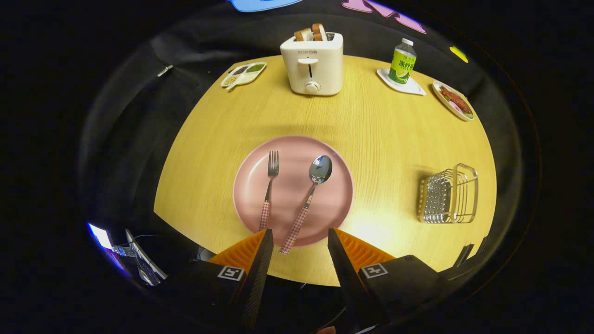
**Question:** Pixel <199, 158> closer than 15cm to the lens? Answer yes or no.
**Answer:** No.

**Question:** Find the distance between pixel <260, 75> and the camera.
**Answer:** It's roughly 41.8cm from the lens.

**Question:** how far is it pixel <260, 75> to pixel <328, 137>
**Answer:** roughly 39.2cm

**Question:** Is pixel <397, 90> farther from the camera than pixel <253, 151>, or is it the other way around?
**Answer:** Pixel <397, 90> is farther.

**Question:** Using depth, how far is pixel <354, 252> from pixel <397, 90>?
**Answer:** Straight line: 47.0cm.

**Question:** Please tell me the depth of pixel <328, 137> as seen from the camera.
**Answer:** 28.8cm.

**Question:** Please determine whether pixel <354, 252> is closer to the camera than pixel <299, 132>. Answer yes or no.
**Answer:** Yes.

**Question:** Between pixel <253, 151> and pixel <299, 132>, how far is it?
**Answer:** I'd say 10.3cm.

